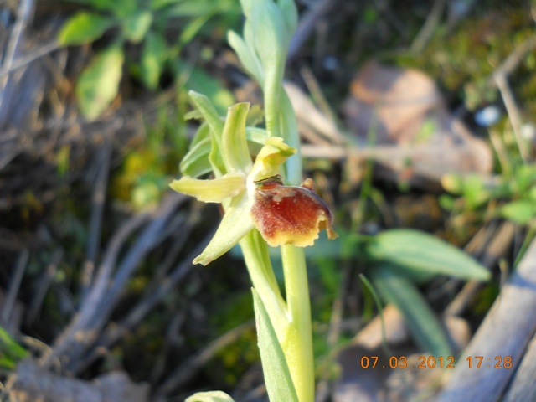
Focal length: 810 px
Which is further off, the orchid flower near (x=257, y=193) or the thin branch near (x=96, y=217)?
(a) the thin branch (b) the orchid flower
(a) the thin branch

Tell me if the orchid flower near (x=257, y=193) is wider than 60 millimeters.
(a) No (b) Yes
(a) No

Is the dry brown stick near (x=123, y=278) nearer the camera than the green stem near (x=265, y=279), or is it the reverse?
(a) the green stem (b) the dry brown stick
(a) the green stem

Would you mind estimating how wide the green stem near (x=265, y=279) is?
0.4 centimeters

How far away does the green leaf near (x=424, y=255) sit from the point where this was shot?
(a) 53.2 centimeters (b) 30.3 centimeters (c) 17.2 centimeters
(c) 17.2 centimeters

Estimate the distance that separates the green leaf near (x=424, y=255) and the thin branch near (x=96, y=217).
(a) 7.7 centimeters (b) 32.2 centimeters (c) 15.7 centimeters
(a) 7.7 centimeters

